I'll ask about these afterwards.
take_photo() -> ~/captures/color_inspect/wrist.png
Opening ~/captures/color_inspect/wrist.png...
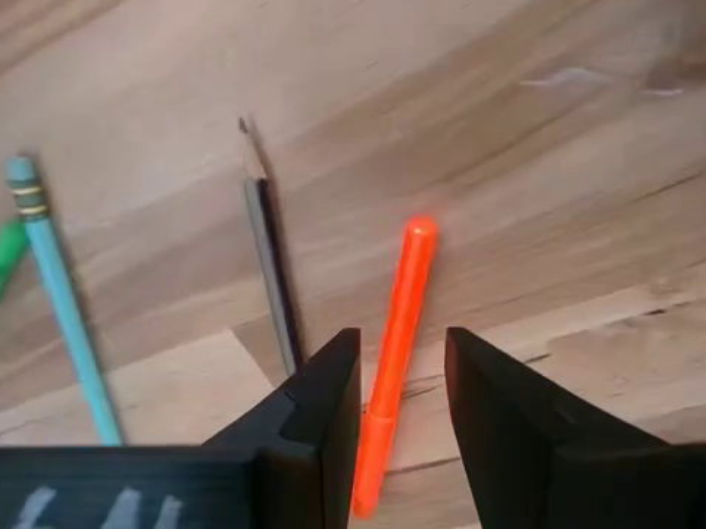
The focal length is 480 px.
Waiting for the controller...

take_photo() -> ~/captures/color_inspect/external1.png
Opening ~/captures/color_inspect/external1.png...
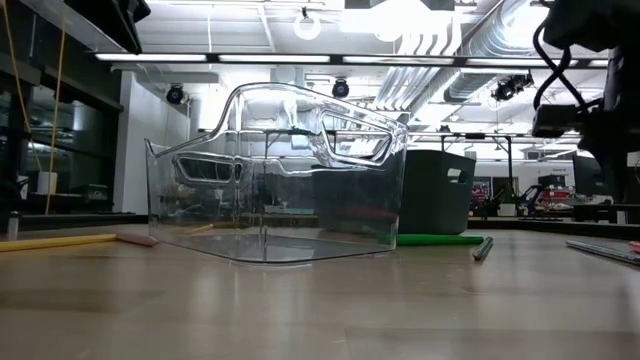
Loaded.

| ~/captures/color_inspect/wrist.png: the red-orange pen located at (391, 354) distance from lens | 15.9 cm |
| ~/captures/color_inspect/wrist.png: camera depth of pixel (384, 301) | 16.1 cm |
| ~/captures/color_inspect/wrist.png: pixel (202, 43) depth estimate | 13.1 cm |
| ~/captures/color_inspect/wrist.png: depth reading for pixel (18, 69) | 14.5 cm |
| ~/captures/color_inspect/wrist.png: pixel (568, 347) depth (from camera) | 15.6 cm |
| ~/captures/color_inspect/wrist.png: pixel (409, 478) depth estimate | 20.3 cm |
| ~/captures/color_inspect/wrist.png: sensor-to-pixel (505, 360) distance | 8.7 cm |
